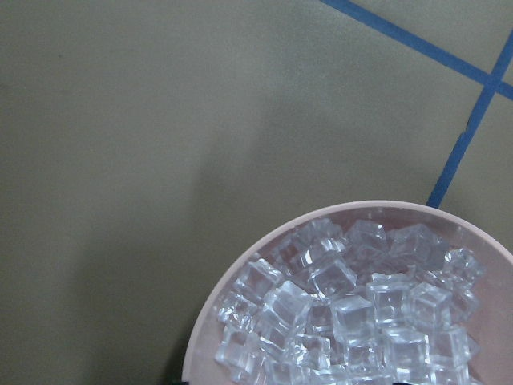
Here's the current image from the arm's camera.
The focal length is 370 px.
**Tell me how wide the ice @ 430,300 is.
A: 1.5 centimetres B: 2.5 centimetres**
B

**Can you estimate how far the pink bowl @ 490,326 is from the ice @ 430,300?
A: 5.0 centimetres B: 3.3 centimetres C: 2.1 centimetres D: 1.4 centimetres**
A

